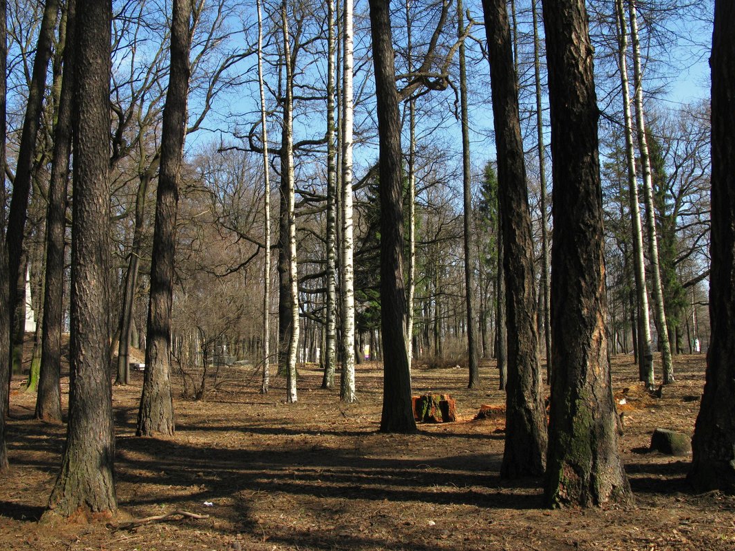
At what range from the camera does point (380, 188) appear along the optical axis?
10.6 metres

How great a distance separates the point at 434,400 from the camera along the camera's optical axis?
11248mm

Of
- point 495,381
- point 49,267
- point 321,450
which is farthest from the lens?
point 495,381

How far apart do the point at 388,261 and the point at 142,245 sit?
13641 mm

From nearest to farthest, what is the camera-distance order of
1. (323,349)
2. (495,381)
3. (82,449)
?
(82,449) < (495,381) < (323,349)

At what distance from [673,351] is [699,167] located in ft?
41.5

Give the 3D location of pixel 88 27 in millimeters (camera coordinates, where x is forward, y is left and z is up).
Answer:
(5640, 2680, 2386)

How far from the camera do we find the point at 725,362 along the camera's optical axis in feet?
16.9

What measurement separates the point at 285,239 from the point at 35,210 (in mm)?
9075

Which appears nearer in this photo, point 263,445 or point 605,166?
point 263,445

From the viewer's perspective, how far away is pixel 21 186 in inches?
383

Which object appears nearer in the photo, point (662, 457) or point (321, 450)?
point (662, 457)

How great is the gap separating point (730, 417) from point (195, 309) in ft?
93.3

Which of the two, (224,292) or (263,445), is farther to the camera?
(224,292)

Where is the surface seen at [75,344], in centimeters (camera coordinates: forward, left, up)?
(540, 269, -64)

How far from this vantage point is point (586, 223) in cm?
511

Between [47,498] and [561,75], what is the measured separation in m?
6.56

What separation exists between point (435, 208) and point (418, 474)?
1381 cm

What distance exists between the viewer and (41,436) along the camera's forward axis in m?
9.99

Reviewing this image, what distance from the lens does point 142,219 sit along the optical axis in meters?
19.7

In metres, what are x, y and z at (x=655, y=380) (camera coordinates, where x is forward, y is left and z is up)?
(18.02, -8.80, -3.22)

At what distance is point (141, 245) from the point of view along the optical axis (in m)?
21.1

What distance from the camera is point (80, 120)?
18.4 ft
